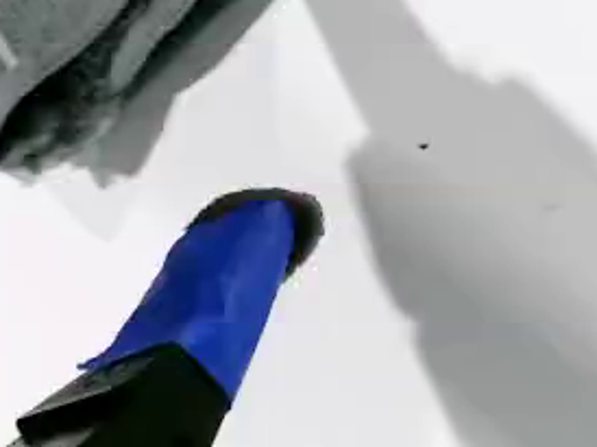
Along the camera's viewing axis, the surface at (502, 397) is 184 millimeters out.
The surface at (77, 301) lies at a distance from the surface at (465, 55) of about 119 millimeters.
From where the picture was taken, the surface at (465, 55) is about 163 millimeters away.
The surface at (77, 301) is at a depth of 238 millimeters.
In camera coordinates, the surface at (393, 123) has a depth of 175 millimeters.
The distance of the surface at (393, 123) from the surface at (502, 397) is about 55 millimeters.
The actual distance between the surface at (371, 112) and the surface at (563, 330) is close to 51 millimeters.
